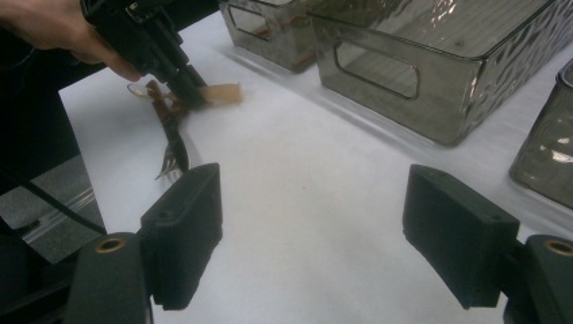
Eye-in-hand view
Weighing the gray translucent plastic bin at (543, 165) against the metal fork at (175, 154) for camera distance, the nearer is the gray translucent plastic bin.
